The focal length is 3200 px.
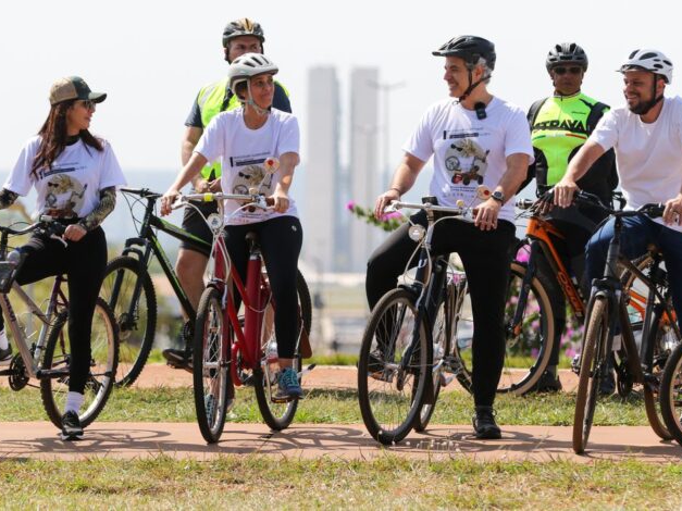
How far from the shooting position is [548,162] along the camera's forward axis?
20.1 meters

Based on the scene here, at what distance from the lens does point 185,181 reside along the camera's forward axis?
1661cm

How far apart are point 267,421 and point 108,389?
1.20m

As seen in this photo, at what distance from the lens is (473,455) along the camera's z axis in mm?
14868

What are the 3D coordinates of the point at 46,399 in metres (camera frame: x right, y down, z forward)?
(-1.55, 0.76, 16.80)

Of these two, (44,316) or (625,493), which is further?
(44,316)

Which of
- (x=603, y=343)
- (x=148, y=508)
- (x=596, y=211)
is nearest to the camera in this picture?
(x=148, y=508)

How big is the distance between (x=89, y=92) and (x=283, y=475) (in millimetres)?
3501

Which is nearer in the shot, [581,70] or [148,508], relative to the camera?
[148,508]

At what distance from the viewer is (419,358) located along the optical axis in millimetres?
16235

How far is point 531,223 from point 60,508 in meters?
7.67

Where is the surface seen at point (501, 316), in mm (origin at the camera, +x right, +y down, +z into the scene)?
(840, 320, 16704)

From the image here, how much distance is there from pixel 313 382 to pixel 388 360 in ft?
22.0

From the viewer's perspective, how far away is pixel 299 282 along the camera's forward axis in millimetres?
19312

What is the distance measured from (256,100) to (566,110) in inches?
157

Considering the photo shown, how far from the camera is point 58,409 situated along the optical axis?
678 inches

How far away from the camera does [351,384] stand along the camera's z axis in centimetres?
2228

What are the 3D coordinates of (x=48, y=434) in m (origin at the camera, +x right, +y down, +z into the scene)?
(-1.55, 0.95, 17.00)

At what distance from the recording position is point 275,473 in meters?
14.1

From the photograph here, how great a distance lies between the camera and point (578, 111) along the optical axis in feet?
65.8

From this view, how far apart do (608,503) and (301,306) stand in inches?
271

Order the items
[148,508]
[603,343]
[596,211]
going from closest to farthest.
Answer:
[148,508]
[603,343]
[596,211]

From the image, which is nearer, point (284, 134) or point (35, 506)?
point (35, 506)
